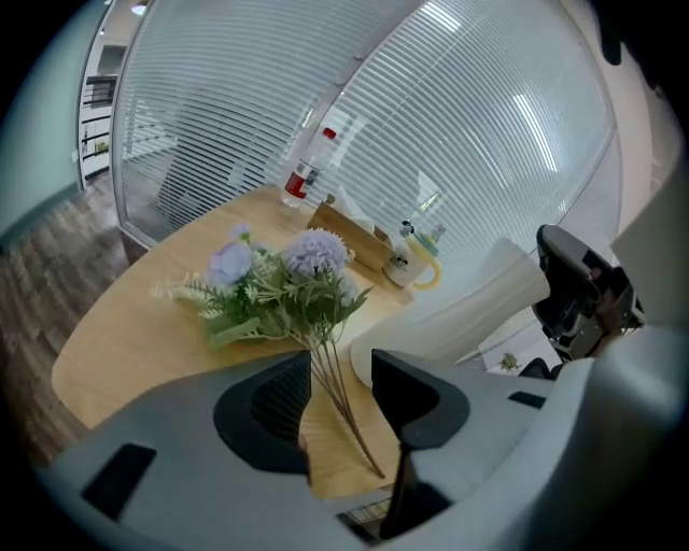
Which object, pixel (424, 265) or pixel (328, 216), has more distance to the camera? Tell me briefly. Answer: Pixel (424, 265), by depth.
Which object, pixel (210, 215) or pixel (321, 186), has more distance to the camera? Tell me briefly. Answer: Pixel (321, 186), by depth.
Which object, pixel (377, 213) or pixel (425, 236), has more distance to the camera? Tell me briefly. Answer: Pixel (377, 213), by depth.
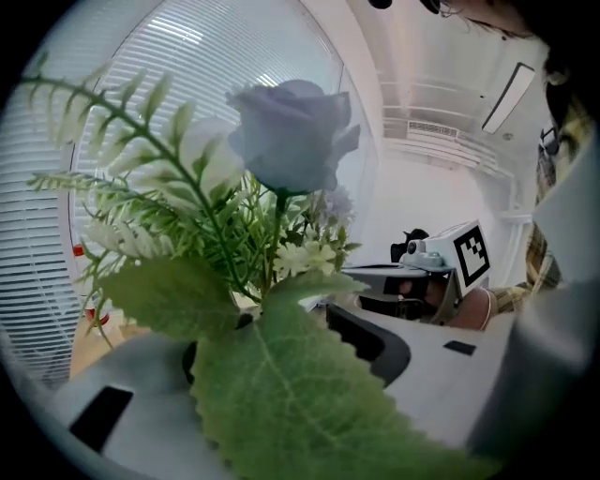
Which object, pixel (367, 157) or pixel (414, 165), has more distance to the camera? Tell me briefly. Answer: Pixel (414, 165), by depth.
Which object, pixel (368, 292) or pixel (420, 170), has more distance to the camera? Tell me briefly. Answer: Pixel (420, 170), by depth.
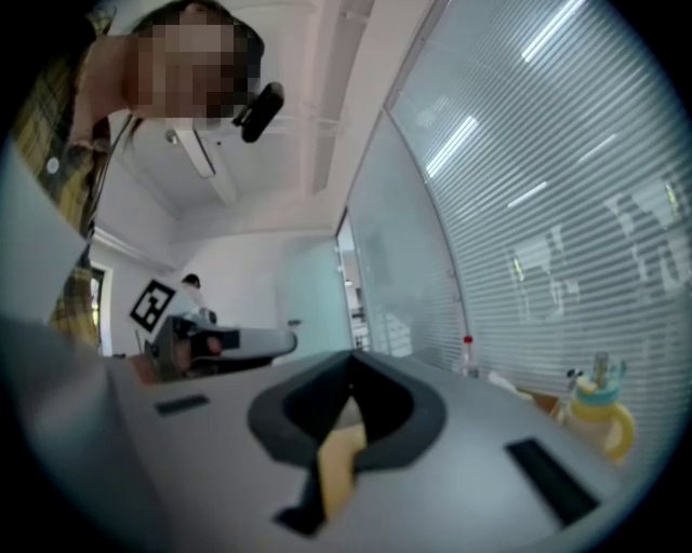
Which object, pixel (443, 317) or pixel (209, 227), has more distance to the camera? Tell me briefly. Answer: Pixel (209, 227), by depth.
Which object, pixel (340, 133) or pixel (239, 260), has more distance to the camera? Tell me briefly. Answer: Pixel (239, 260), by depth.
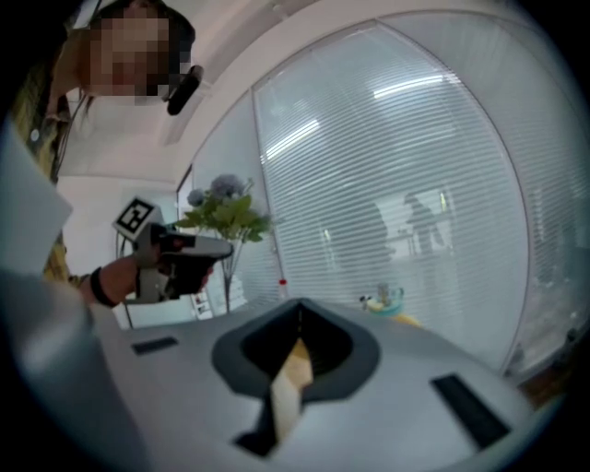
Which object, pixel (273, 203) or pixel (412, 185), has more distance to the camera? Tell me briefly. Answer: Pixel (273, 203), by depth.
